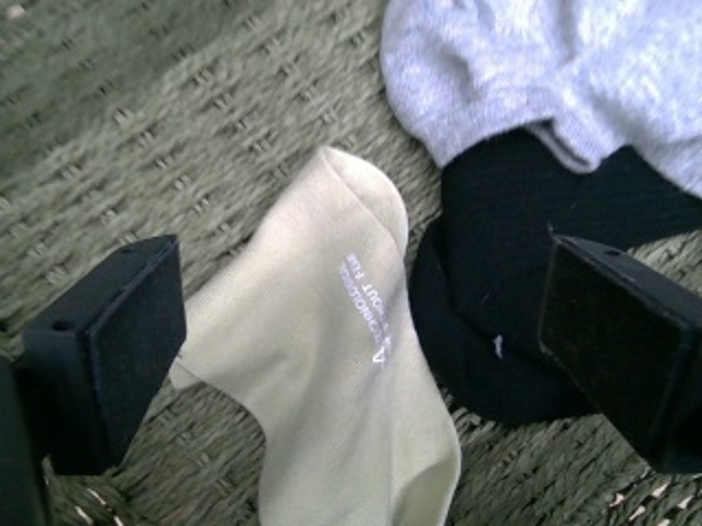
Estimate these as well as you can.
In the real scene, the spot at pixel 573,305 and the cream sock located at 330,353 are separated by 7.8 cm, point to point.
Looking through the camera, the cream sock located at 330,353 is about 15.0 cm away.
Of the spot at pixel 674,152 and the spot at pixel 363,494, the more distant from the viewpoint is the spot at pixel 674,152.
